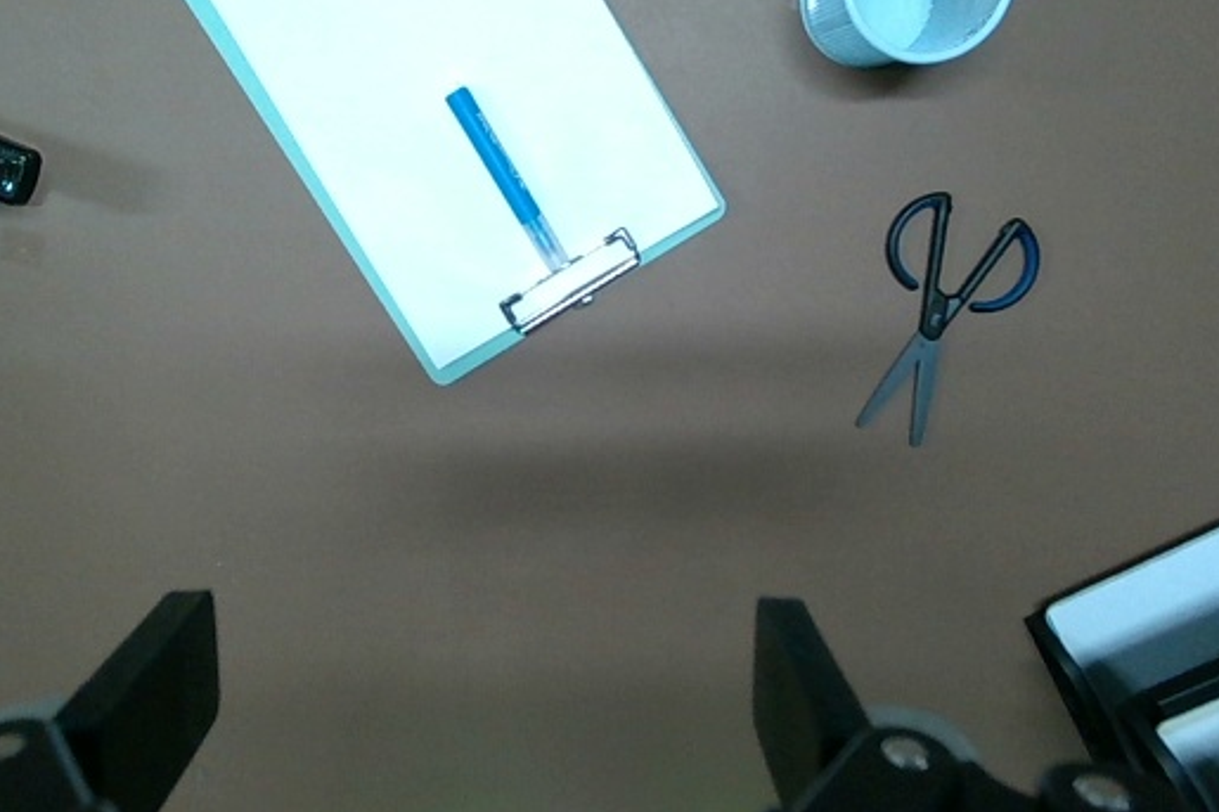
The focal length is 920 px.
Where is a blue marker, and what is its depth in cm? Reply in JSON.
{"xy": [462, 100], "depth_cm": 57.0}
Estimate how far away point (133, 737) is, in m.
0.12
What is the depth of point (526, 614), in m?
0.62
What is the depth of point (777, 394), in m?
0.60
